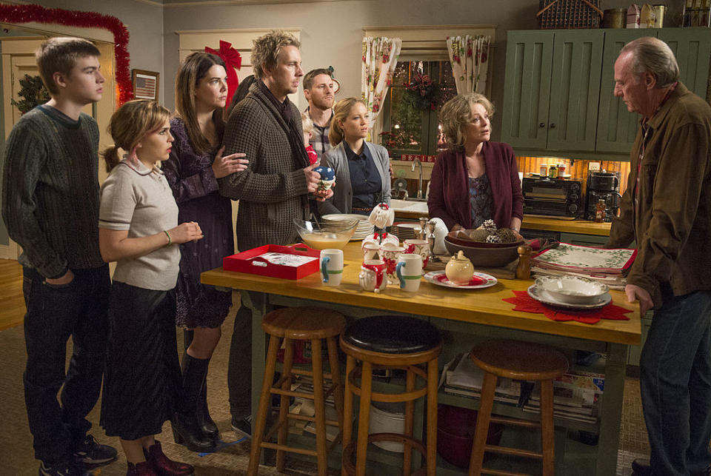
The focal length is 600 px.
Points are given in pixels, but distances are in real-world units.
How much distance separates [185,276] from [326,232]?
67 cm

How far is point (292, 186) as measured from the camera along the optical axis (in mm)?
2771

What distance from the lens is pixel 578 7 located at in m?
4.27

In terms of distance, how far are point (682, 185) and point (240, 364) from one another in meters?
2.02

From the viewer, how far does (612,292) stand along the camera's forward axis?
87.7 inches

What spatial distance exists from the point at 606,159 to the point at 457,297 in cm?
274

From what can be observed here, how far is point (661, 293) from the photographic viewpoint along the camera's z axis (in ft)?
7.24

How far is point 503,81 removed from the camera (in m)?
4.94

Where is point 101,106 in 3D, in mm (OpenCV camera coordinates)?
(-2485, -1292, 5840)

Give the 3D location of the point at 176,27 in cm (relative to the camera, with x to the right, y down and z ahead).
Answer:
(-184, -217, 612)

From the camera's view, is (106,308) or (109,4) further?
(109,4)

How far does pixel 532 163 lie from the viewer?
4.84 metres

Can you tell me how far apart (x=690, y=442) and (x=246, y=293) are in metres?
1.94

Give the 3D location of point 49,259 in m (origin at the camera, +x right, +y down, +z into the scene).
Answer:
(-1.15, 0.08, 2.24)

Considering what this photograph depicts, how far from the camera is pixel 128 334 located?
2.34 m

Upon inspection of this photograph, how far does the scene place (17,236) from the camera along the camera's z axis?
2.22 meters

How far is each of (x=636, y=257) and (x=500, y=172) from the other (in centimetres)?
127

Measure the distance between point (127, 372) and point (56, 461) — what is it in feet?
1.63

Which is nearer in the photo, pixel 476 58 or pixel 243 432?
pixel 243 432

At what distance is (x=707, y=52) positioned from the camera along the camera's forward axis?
3.98 metres

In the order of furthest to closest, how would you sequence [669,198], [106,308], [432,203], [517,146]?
[517,146]
[432,203]
[106,308]
[669,198]

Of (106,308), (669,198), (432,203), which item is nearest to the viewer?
(669,198)
